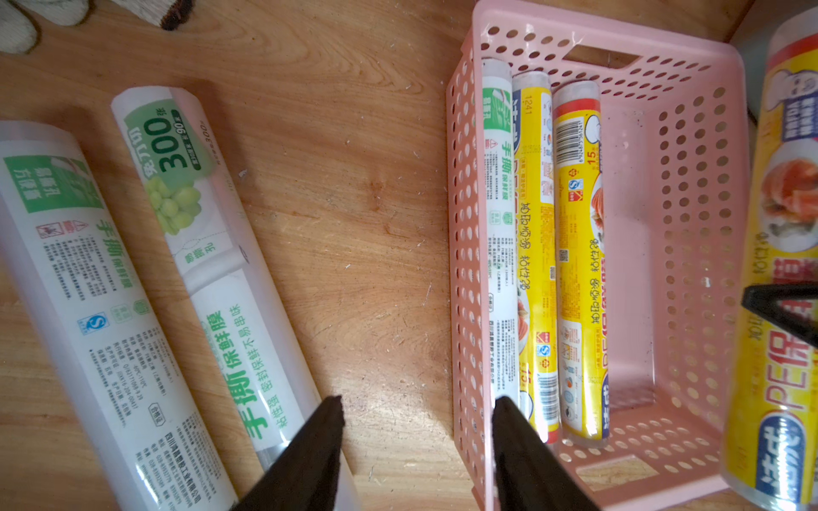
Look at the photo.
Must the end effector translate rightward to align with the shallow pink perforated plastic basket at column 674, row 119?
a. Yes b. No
a
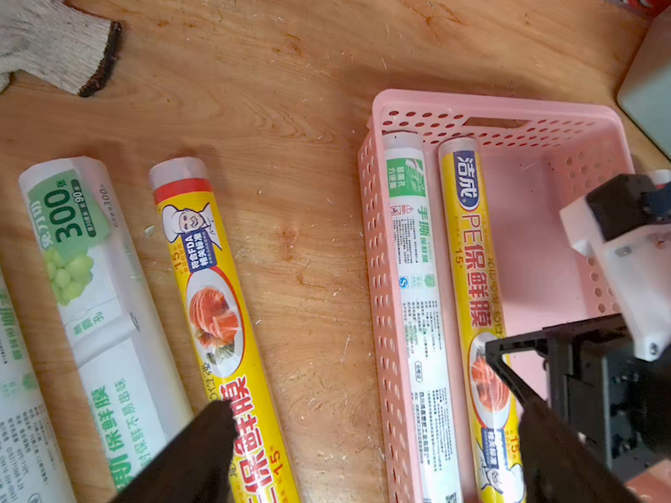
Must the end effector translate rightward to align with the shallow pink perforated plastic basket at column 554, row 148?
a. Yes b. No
a
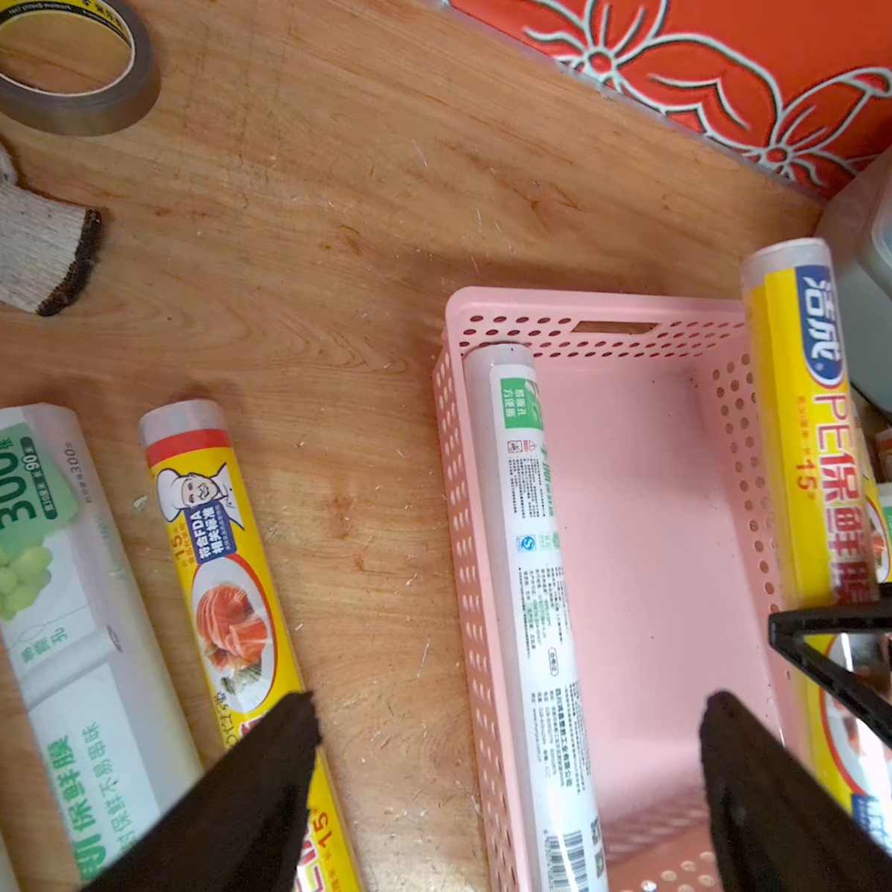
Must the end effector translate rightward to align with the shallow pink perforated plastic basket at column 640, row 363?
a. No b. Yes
b
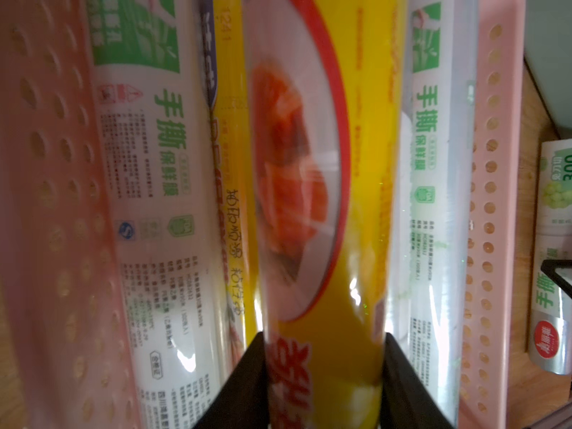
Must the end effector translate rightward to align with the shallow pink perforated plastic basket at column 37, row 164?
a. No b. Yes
a
